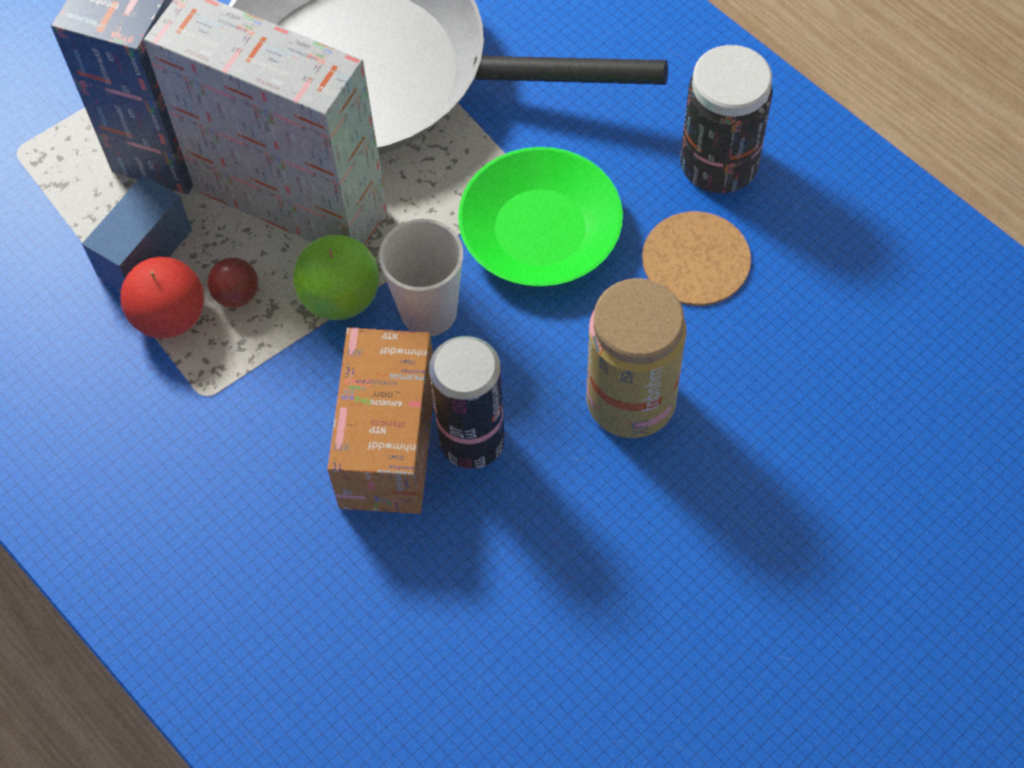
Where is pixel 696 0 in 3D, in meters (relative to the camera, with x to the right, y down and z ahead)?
(0.173, -0.360, 1.547)

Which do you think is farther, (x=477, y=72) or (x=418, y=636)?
(x=477, y=72)

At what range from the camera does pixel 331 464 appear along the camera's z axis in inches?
49.29

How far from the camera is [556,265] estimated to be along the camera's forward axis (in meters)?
1.410

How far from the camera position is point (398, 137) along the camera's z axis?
147.7 cm

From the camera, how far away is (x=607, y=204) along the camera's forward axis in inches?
56.01

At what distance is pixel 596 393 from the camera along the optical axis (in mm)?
1299

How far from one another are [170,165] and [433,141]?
23.3 cm

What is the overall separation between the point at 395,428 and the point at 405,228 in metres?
0.174

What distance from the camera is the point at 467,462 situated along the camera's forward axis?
1317 mm

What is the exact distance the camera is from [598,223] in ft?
4.669

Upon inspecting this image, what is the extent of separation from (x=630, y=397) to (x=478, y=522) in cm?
16.0

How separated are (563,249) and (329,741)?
46.4 centimetres

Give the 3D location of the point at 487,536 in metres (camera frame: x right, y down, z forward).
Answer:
(-0.019, 0.121, 1.305)

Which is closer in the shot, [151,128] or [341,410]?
[341,410]

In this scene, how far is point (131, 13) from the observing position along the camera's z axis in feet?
4.245

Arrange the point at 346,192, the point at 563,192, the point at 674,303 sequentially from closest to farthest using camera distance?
the point at 674,303 → the point at 346,192 → the point at 563,192
